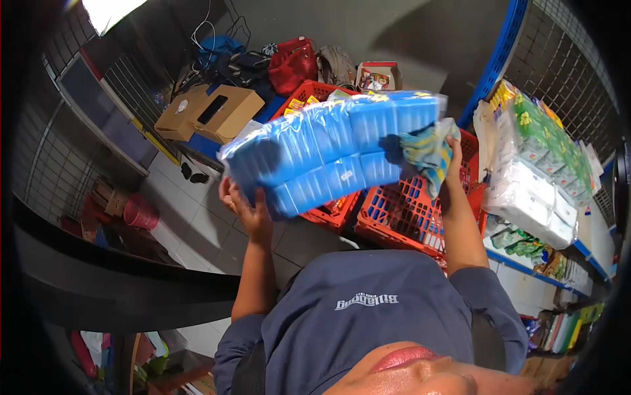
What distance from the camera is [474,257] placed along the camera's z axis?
280mm

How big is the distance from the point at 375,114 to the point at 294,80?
56.5 centimetres

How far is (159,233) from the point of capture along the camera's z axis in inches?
50.66

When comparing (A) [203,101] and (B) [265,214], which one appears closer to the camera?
(B) [265,214]

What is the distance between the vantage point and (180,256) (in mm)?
1268

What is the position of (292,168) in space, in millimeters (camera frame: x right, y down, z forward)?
(-52, -37, 363)

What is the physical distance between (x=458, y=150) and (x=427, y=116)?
3.66 inches

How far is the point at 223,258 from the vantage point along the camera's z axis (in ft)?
4.219

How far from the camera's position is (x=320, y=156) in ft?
1.230

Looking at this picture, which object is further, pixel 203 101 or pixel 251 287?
pixel 203 101

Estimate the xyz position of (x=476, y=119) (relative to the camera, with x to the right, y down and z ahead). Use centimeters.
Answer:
(54.4, -24.2, 51.7)

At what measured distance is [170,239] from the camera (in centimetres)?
129.2

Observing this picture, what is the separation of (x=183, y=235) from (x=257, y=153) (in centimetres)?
147.9

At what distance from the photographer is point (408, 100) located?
0.300 meters

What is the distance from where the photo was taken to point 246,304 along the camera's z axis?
32.7 cm

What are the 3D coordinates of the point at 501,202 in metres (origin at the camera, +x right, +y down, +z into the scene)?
(0.386, 0.029, 0.303)

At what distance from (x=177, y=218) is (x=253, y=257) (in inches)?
59.12

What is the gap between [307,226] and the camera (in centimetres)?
124.9

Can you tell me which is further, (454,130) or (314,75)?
(314,75)

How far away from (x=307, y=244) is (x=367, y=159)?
969mm

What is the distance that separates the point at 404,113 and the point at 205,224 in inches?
60.34
